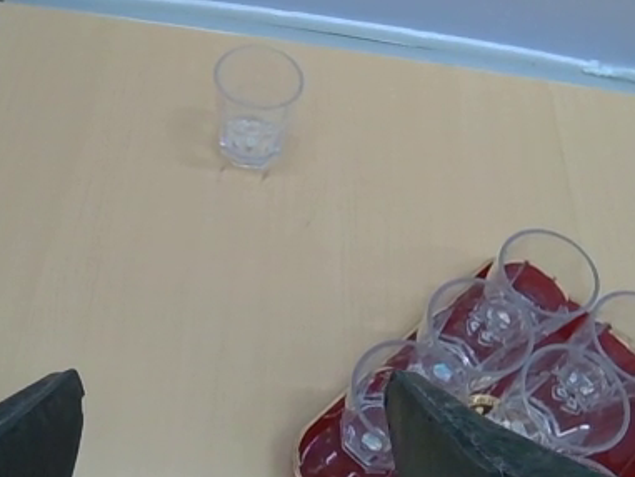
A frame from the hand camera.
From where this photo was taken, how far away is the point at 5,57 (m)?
Its depth is about 0.539 m.

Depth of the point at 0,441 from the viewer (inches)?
I'd estimate 3.8 in.

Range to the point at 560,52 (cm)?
Maybe 66.9 cm.

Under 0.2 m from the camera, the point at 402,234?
No

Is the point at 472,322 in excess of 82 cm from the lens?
No

